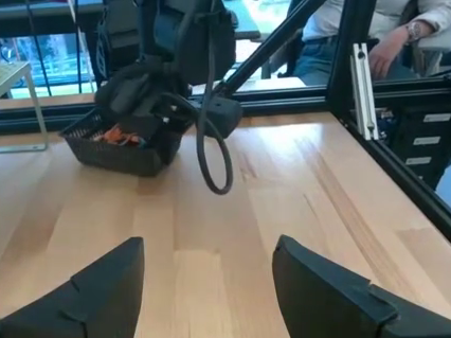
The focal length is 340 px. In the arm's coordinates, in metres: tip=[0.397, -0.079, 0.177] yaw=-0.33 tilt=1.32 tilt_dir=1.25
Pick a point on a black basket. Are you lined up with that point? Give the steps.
Black basket: at (136, 160)
Where the gripper would land if it went straight down: below the picture
Error right in the picture ≈ -0.072 m
Error up in the picture ≈ 0.327 m
Picture right, in the arm's axes = (cos(yaw), sin(yaw)) = (cos(-0.33), sin(-0.33)) = (0.946, -0.324)
Picture up, in the arm's axes = (-sin(yaw), cos(yaw)) = (0.324, 0.946)
Move = error right × picture right + error up × picture up = -0.072 × (0.946, -0.324) + 0.327 × (0.324, 0.946) = (0.038, 0.333) m
Goal = tip + move = (0.397, -0.079) + (0.038, 0.333) = (0.435, 0.254) m
Length of the move = √(0.038² + 0.333²) = 0.335 m
Lined up (within 0.02 m)? 0.335 ≥ 0.02, so no
